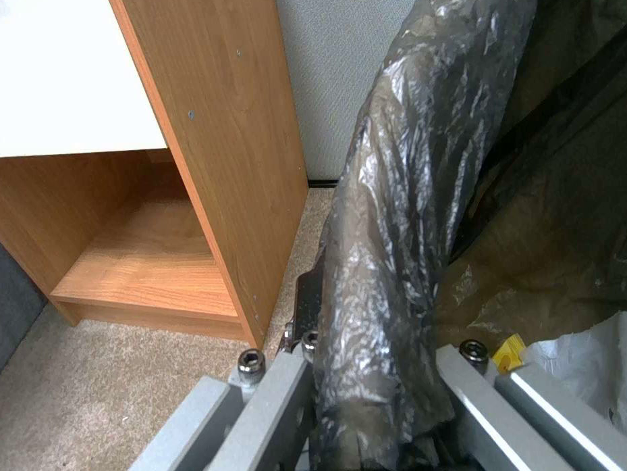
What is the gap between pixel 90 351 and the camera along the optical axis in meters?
0.517

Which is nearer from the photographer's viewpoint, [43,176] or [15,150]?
[15,150]

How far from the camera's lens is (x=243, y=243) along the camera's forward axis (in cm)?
42.1

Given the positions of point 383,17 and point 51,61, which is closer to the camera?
point 51,61

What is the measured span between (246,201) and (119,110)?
0.159 metres

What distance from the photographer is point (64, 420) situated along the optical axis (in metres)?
0.458

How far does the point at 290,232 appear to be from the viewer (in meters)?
0.575

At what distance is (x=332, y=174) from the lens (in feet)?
2.051

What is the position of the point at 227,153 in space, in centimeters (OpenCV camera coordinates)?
(-9.8, -7.0, 38.1)

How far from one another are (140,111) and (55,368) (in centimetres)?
39.9

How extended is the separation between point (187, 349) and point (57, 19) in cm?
34.4

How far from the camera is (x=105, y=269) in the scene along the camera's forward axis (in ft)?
1.759

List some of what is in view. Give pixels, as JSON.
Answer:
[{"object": "yellow scrap", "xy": [509, 353]}]

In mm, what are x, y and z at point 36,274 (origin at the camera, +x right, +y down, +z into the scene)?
(-427, 45, 511)

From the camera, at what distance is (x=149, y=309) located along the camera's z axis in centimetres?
48.9

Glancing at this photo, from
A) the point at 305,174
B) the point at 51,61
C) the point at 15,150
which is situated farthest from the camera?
the point at 305,174

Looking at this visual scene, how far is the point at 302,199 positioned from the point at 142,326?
1.025 ft

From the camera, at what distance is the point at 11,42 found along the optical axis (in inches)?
11.65
